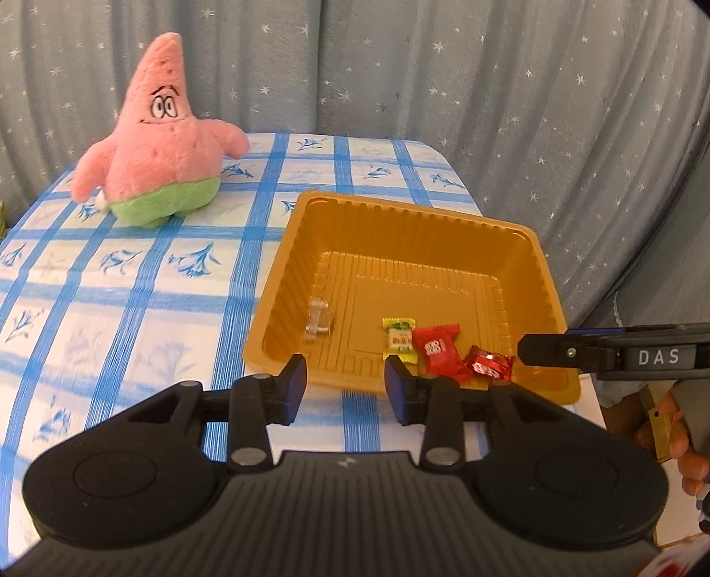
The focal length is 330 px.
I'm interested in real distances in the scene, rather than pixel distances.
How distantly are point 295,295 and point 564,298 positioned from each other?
1.25m

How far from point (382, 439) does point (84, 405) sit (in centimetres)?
27.7

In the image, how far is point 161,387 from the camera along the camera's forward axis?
0.25m

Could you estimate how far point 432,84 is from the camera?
59.9 centimetres

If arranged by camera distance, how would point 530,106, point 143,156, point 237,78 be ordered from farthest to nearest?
point 530,106
point 237,78
point 143,156

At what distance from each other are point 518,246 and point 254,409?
0.36 meters

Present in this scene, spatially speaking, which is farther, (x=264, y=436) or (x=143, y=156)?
(x=143, y=156)

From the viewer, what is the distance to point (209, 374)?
0.888 ft

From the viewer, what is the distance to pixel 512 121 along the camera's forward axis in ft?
2.23

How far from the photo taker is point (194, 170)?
1.152 feet

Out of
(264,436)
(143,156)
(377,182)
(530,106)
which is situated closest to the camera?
(264,436)

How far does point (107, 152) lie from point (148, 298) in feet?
0.59

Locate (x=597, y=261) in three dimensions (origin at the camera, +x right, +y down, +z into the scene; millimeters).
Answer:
(932, -72, 972)

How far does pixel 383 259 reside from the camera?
0.38 metres

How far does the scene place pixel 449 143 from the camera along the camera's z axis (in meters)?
0.69

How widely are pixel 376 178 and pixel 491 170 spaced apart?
0.45m

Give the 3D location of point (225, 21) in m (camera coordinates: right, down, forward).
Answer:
(-0.249, -0.535, 0.493)

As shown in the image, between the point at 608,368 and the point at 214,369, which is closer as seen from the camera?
the point at 608,368

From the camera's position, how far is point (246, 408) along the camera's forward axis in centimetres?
7.8

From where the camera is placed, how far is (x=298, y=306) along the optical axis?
0.30 m

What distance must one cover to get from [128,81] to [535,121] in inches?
38.67

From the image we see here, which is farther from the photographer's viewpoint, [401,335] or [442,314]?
[442,314]

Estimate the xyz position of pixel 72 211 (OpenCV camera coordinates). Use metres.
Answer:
(-0.455, -0.115, 0.402)
